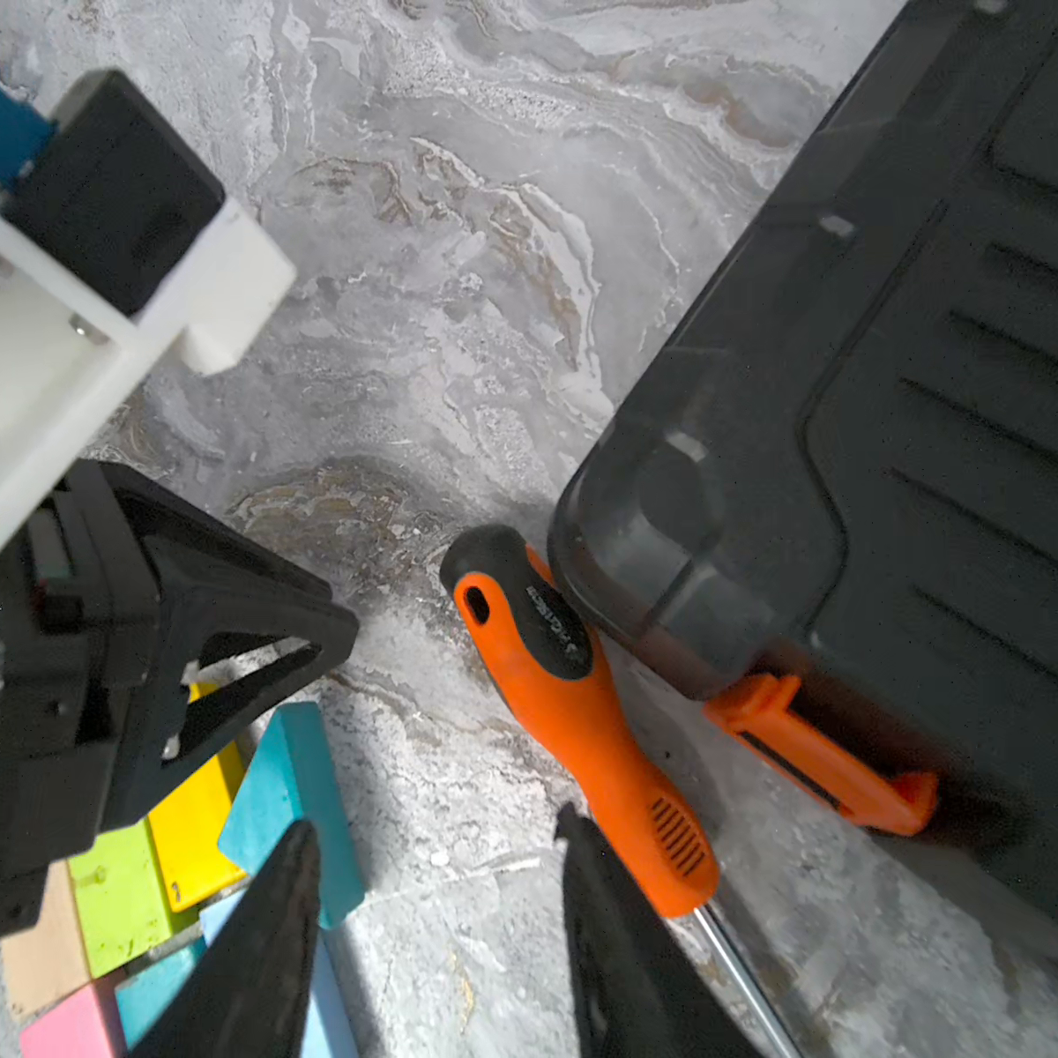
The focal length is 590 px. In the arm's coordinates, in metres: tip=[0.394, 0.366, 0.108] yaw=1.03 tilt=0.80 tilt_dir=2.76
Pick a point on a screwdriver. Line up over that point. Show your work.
Screwdriver: at (577, 723)
Spot straight below the gripper: (496, 794)
Offset right in the picture ≈ 0.025 m
Offset up in the picture ≈ 0.019 m
Picture right, in the arm's axes = (cos(yaw), sin(yaw)) = (cos(1.03), sin(1.03)) = (0.515, 0.857)
Picture up, in the arm's axes = (-sin(yaw), cos(yaw)) = (-0.857, 0.515)
Move = offset right × picture right + offset up × picture up = 0.025 × (0.515, 0.857) + 0.019 × (-0.857, 0.515) = (-0.003, 0.031) m
New position = tip + move = (0.394, 0.366) + (-0.003, 0.031) = (0.391, 0.397) m
Length of the move = √((-0.003)² + 0.031²) = 0.031 m
Lined up to begin with (within 0.02 m)? 0.031 ≥ 0.02, so no
